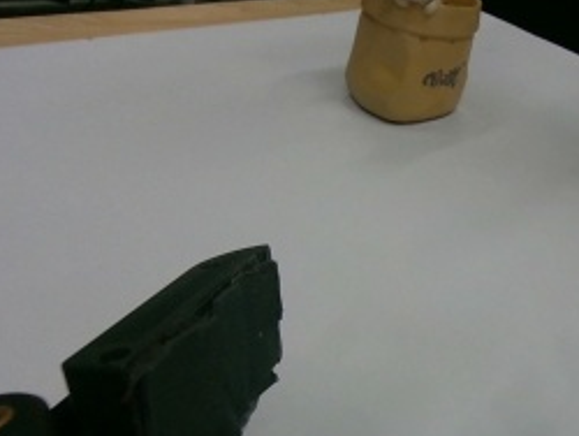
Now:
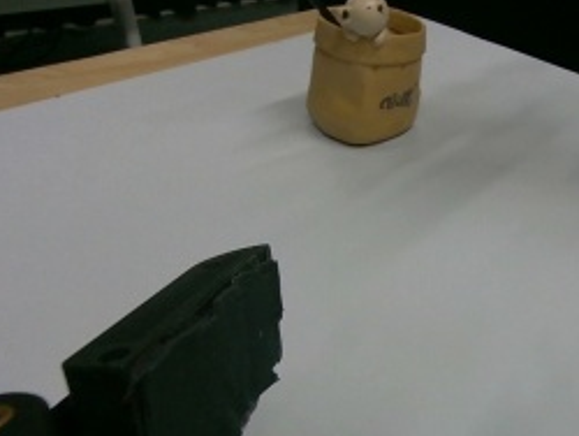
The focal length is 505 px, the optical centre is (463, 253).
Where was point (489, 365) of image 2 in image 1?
[515, 374]
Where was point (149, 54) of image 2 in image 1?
[193, 13]
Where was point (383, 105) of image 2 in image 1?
[426, 81]
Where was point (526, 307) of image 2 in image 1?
[563, 314]
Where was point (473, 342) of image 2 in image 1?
[499, 345]
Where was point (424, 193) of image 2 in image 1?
[460, 179]
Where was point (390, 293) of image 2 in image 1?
[411, 280]
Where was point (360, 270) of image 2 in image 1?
[380, 251]
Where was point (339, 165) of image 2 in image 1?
[372, 140]
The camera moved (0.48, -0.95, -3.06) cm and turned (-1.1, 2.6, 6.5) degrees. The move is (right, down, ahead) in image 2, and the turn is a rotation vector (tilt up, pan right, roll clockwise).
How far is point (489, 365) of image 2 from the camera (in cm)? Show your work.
Match in image 1: (515, 374)
Lens distortion: small
Corrected for the turn = (515, 374) rotated by (1.1, -2.6, -6.5) degrees = (504, 358)
Disparity in x = 504 - 489 = 15 px
Pixels from centre = 504 - 463 = 41 px
Depth = (focal length * move right - pixels from centre * move ahead) / disparity = (505 * 0.48 - 41 * (-3.06)) / 15 = (242.4 - (-125.46)) / 15 = 367.86 / 15 = 24.5 cm
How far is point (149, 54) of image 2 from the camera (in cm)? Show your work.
Match in image 1: (193, 13)
Lens distortion: small
Corrected for the turn = (193, 13) rotated by (1.1, -2.6, -6.5) degrees = (133, 29)
Disparity in y = 29 - 54 = -25 px
Pixels from centre = 29 - 253 = -224 px
Depth = (focal length * move down - pixels from centre * move ahead) / disparity = (505 * (-0.95) - (-224) * (-3.06)) / (-25) = (-479.75 - 685.44) / (-25) = -1165.19 / (-25) = 46.6 cm
